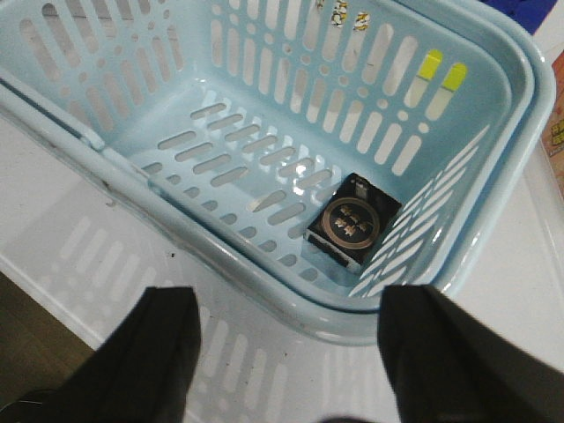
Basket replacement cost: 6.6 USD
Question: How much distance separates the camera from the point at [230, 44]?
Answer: 0.411 metres

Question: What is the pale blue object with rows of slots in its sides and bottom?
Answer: A plastic basket

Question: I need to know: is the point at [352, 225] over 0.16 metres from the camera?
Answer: yes

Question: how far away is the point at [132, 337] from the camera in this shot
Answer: 0.091 metres

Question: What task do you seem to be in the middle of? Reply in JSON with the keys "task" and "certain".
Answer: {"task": "placing an item into a basket or picking one out of it", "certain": false}

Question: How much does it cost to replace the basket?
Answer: Replacing the basket costs 6.6 USD.

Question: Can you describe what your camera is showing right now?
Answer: A pale blue slotted plastic basket sits on a light surface with a small dark square item inside it, and dark gripper fingers show at the bottom edge.

